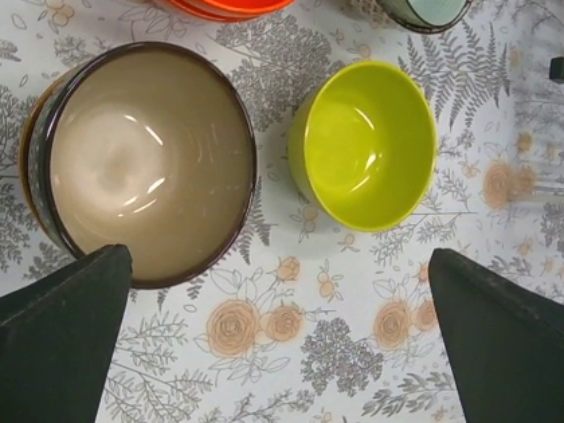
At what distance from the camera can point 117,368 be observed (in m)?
0.327

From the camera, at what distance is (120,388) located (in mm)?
329

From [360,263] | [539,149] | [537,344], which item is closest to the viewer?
[537,344]

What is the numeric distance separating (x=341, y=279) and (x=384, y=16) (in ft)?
0.637

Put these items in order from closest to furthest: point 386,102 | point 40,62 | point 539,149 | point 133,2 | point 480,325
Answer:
point 480,325 → point 40,62 → point 133,2 → point 386,102 → point 539,149

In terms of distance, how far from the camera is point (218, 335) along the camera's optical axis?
35.9 centimetres

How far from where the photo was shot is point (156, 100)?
271 mm

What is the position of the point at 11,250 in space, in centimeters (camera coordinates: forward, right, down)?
(29.0, -15.0, 2.1)

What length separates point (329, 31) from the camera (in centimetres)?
38.3

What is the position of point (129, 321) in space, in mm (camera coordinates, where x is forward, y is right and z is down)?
(328, -94, 68)

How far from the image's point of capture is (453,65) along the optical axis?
17.74 inches

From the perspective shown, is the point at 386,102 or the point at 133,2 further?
the point at 386,102

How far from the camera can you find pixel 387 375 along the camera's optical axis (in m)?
0.443

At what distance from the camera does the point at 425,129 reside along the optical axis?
0.376m

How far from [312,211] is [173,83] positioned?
163mm

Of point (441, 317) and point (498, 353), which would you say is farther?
point (441, 317)

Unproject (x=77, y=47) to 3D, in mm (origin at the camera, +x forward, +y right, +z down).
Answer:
(298, -117, -94)

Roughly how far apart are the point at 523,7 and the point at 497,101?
0.097 metres

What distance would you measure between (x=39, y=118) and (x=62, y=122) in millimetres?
33

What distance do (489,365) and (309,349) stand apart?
0.301 meters

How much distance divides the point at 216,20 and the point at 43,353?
220 mm

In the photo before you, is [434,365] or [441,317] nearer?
[441,317]

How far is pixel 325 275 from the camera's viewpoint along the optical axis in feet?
1.316
